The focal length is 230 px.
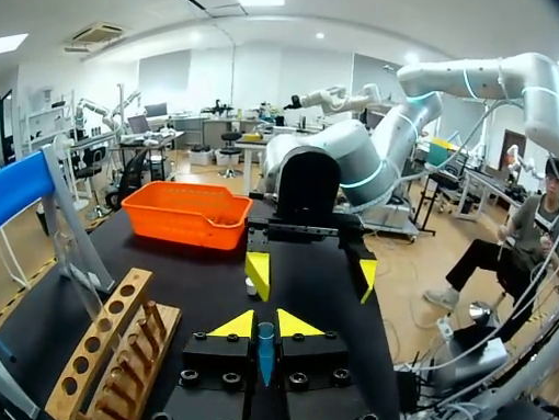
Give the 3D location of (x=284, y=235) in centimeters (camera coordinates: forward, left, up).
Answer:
(26.1, -0.6, -2.8)

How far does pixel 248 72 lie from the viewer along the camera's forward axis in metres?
4.422

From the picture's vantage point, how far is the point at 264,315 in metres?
0.336

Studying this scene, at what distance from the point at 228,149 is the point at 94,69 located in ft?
13.564

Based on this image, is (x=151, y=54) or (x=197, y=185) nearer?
(x=197, y=185)

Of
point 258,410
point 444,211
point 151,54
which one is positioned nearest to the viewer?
point 258,410

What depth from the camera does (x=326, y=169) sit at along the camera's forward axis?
250 mm

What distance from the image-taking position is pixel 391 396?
0.208m

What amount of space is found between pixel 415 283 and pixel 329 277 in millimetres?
1518

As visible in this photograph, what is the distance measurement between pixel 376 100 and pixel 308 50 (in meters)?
3.801

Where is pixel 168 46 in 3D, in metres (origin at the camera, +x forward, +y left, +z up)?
(3.757, 2.345, 3.680)

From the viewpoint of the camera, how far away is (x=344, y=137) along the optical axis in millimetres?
357

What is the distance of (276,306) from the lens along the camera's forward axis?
0.355 meters

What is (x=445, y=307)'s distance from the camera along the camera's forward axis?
1260 mm

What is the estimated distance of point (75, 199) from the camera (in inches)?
92.87

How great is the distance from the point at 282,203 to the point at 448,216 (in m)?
3.608

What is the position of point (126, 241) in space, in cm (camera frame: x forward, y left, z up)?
(45.6, 35.6, -7.0)

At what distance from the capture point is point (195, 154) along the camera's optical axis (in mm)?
3594

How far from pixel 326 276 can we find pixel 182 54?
19.553 ft

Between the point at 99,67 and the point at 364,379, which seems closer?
the point at 364,379

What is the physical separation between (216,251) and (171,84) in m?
5.796

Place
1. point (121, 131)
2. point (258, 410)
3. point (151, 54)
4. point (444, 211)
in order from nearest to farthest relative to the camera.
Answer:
point (258, 410) → point (121, 131) → point (444, 211) → point (151, 54)

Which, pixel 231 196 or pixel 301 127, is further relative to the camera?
pixel 301 127
